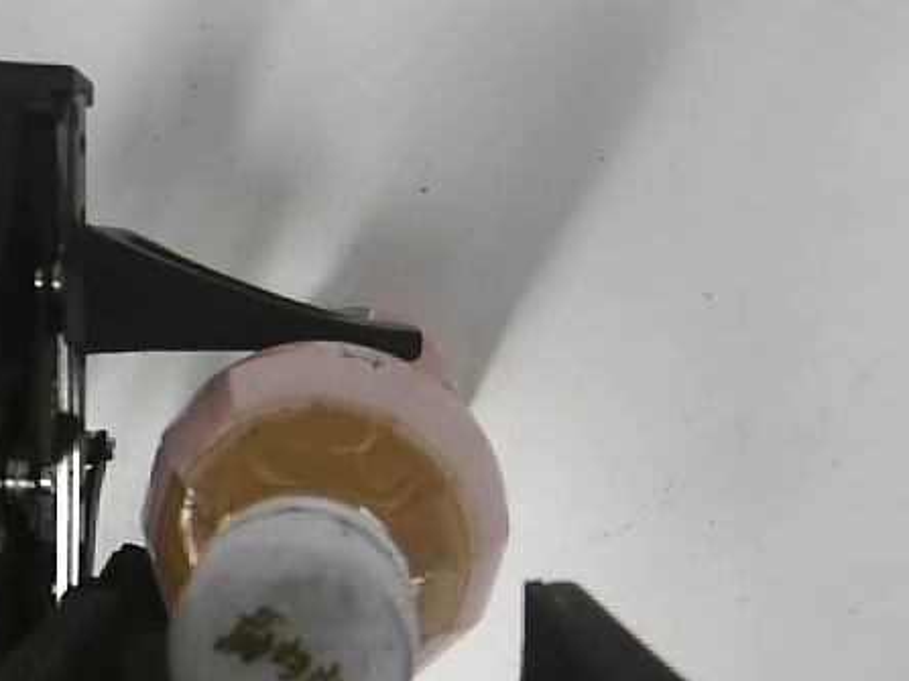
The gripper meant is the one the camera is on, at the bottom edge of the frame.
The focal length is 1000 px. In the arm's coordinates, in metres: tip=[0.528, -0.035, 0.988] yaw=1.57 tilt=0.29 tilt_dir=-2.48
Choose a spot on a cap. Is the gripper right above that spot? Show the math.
Cap: pixel (289, 635)
Going straight down, the gripper lands at: (322, 659)
Gap right in the picture ~ -0.002 m
Gap up in the picture ~ 0.006 m
Picture right, in the arm's axes = (cos(yaw), sin(yaw)) = (cos(1.57), sin(1.57)) = (0.001, 1.000)
Picture up, in the arm's axes = (-sin(yaw), cos(yaw)) = (-1.000, 0.001)
Move = gap right * picture right + gap up * picture up = -0.002 * (0.001, 1.000) + 0.006 * (-1.000, 0.001) = (-0.006, -0.002) m
Goal = tip + move = (0.528, -0.035) + (-0.006, -0.002) = (0.522, -0.037) m
Distance to move = sqrt((-0.006)**2 + (-0.002)**2) = 0.006 m
Lined up (within 0.02 m)? 0.006 < 0.02, so yes
